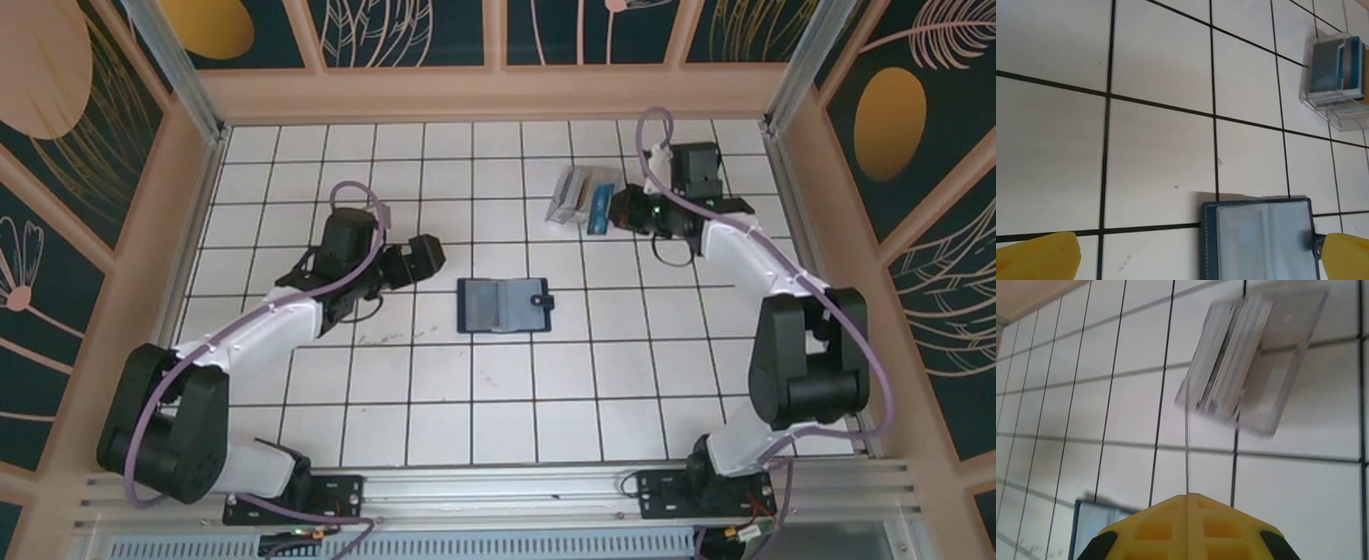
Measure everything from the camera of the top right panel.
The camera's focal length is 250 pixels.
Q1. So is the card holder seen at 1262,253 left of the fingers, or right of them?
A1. For the card holder seen at 1262,253, it's right.

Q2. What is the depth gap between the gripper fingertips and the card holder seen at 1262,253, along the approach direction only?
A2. That'd be 9.8 cm.

